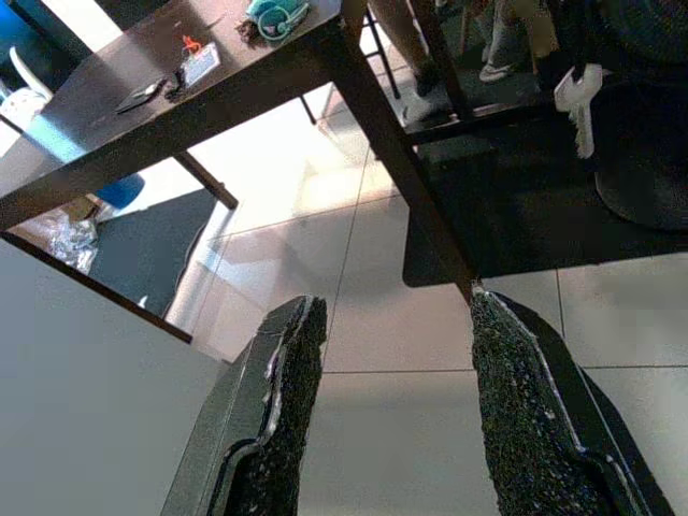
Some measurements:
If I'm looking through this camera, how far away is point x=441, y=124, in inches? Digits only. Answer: 46.0
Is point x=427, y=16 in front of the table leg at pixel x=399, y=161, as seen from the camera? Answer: No.
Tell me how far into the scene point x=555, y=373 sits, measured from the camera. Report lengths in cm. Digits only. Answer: 7.4
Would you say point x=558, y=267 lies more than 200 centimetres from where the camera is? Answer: No.
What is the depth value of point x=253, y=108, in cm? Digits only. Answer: 61.0
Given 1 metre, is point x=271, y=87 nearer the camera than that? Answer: Yes.
